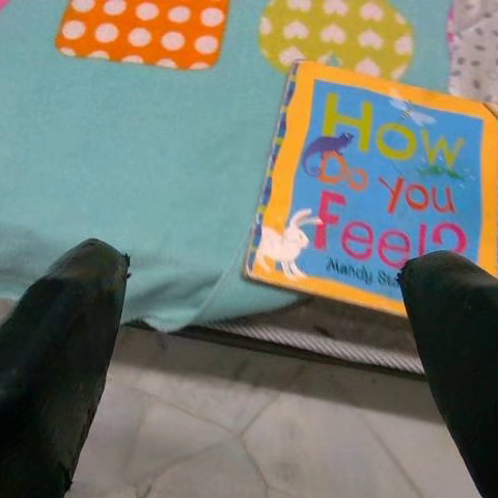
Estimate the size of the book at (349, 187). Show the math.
True size: about 14.4 cm
Edges: (268, 168), (496, 223)
Size in the image = sqrt((496 - 268)^2 + (223 - 168)^2) = 235 px
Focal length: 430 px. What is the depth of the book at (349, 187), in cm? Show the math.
Distance from the camera = focal length * true size / size in the image = 430 * 14.4 / 235 = 26.3 cm
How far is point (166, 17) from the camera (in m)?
0.307
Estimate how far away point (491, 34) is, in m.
0.309
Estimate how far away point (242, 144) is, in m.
0.270
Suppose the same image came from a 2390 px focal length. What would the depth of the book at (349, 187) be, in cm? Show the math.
Distance from the camera = focal length * true size / size in the image = 2390 * 14.4 / 235 = 146.5 cm
